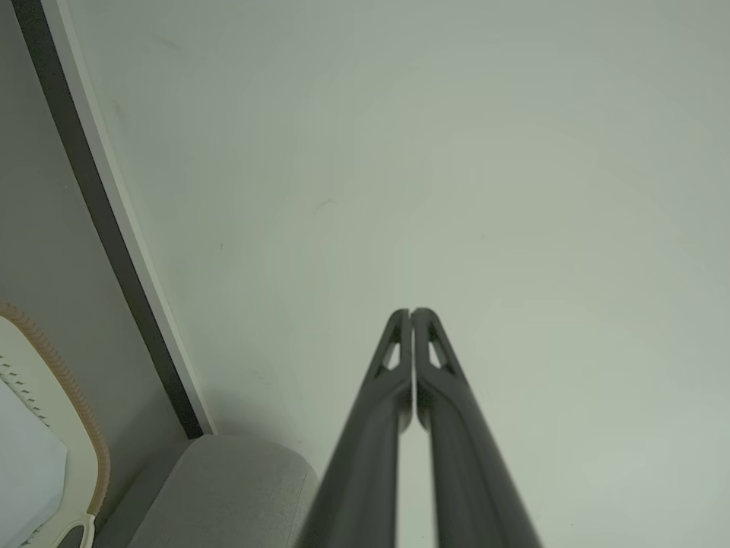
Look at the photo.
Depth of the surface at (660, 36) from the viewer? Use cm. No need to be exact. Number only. 41
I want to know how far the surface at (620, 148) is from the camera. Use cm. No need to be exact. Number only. 48
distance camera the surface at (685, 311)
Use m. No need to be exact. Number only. 0.57
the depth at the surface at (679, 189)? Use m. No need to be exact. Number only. 0.49
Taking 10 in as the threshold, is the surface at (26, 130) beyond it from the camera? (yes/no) Yes.
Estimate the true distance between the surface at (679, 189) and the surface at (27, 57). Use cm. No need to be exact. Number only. 91
